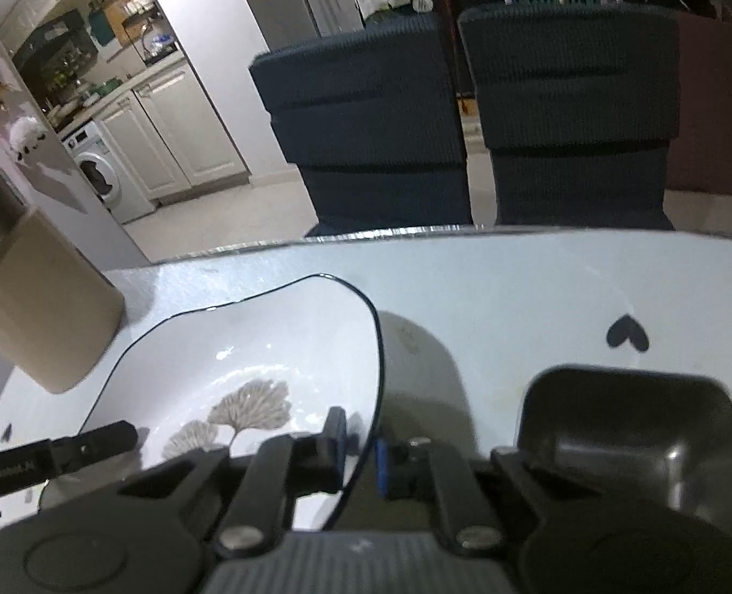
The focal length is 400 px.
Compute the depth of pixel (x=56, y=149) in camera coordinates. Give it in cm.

It's 70.8 cm away.

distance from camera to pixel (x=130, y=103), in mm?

The camera is 1812 mm from pixel (x=130, y=103).

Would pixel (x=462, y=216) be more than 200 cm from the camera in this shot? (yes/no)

No.

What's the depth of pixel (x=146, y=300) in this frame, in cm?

Somewhere near 39.2 cm.

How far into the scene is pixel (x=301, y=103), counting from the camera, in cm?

Close to 71.4 cm.

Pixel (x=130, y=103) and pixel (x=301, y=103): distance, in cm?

179.9 cm or so.

